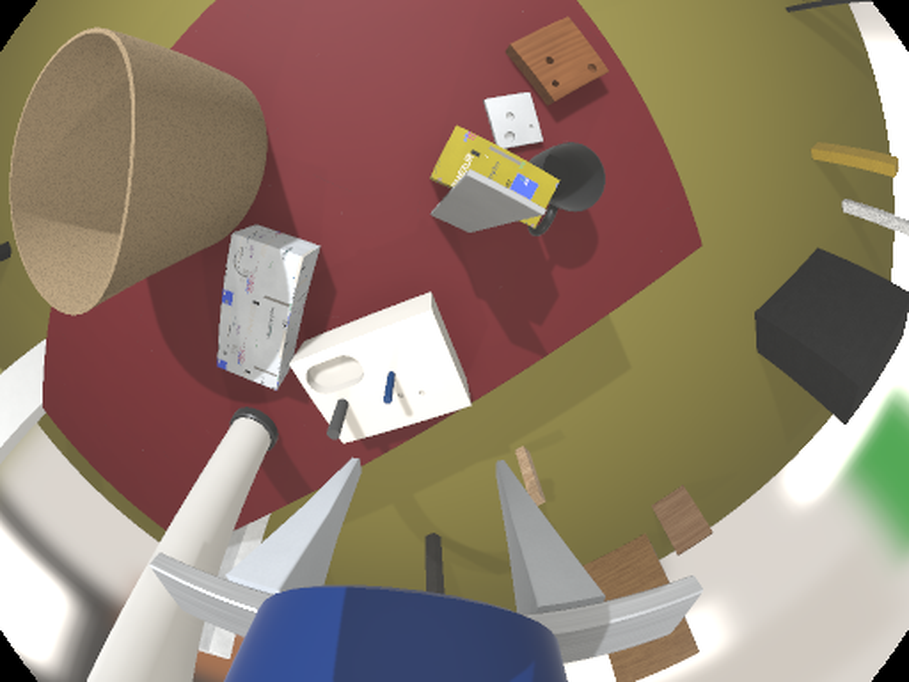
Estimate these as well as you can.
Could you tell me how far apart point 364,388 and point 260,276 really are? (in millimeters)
186
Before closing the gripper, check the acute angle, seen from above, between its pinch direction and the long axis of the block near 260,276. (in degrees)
66
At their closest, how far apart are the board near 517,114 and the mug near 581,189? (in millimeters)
14
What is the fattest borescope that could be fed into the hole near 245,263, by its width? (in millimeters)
33
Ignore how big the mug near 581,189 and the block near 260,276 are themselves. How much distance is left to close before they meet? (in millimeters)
247
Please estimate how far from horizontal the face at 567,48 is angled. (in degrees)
0
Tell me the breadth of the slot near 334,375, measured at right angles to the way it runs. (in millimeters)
44
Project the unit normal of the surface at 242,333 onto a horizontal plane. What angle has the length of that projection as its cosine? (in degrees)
90
